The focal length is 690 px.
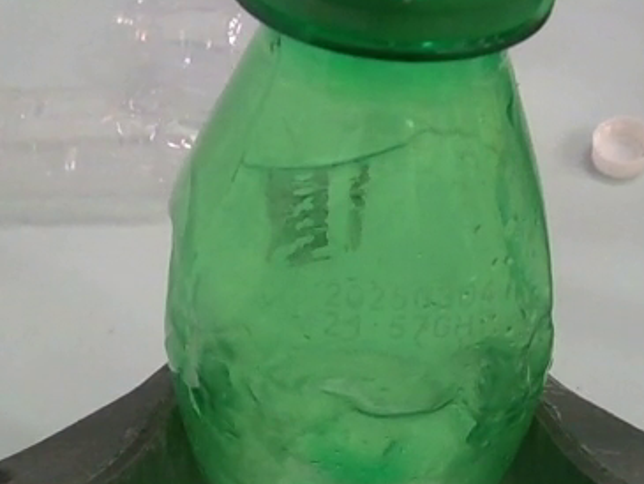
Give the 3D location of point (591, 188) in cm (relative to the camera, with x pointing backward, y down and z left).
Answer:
(-34.9, -2.8, -14.0)

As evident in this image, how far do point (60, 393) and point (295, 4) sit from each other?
1.094 ft

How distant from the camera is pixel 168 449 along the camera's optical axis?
0.10 metres

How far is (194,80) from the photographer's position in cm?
45.6

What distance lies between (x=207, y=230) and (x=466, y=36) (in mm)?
40

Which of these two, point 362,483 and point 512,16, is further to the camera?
point 362,483

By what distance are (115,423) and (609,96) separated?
1.161ft

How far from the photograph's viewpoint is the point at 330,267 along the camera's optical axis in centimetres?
8.1

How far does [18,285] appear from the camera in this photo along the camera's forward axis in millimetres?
402

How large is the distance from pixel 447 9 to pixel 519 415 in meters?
0.06

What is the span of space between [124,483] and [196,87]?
0.40 meters

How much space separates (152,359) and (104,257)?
0.08m

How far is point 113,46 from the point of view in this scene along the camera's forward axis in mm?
492

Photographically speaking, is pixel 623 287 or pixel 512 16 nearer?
pixel 512 16

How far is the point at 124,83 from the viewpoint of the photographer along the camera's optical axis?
47.0cm

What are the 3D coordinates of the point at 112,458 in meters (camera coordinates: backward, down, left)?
(-0.085, 0.027, 0.026)

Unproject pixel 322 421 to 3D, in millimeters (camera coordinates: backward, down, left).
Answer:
(-89, 23, 0)

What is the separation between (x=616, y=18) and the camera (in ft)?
1.33

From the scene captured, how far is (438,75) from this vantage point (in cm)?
7.3

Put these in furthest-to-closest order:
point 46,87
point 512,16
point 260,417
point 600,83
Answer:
1. point 46,87
2. point 600,83
3. point 260,417
4. point 512,16

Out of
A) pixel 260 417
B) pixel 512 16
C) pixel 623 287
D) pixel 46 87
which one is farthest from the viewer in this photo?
pixel 46 87

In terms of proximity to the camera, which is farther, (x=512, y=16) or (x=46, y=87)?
(x=46, y=87)

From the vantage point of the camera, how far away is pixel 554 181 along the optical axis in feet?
1.17
